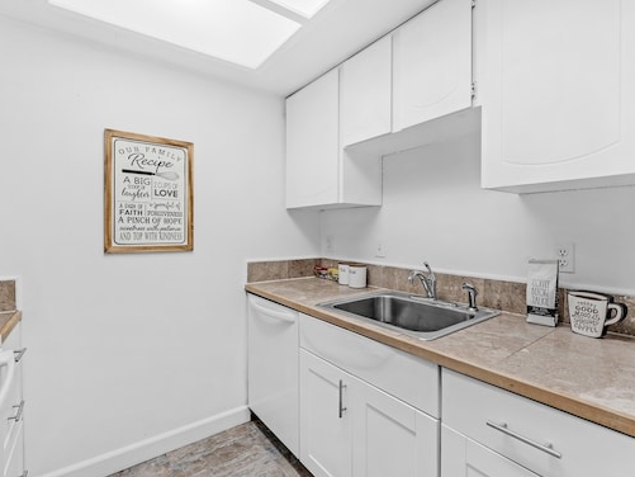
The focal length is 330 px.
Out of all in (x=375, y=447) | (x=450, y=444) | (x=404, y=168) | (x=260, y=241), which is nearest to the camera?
(x=450, y=444)

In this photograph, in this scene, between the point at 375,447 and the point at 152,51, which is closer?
the point at 375,447

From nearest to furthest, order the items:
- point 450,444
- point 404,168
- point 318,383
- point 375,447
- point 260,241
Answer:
point 450,444 → point 375,447 → point 318,383 → point 404,168 → point 260,241

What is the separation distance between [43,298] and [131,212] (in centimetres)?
56

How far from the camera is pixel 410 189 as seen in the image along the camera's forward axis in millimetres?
1898

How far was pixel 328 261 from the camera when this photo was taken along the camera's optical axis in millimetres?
2495

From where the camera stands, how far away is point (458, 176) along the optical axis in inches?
65.2

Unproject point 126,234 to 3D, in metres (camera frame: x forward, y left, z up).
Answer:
(1.78, 1.03, 0.02)

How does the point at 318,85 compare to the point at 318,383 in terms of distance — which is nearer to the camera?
the point at 318,383

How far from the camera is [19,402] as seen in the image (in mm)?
1398

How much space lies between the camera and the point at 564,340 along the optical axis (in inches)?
43.1

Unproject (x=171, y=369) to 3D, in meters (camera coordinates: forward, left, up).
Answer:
(1.93, 0.85, -0.77)

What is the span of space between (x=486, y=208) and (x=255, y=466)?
5.86ft

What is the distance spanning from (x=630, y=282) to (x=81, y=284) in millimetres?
2338

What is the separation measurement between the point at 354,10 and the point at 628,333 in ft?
5.33

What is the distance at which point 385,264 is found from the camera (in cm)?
205

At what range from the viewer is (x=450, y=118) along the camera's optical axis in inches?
55.0

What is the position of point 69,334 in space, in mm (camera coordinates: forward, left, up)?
(1638, 1233, -476)

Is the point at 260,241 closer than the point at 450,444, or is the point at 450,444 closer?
the point at 450,444

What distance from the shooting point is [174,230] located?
192 cm

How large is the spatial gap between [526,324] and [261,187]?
1700mm

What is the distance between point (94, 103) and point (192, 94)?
1.69ft

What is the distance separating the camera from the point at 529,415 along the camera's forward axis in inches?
31.3
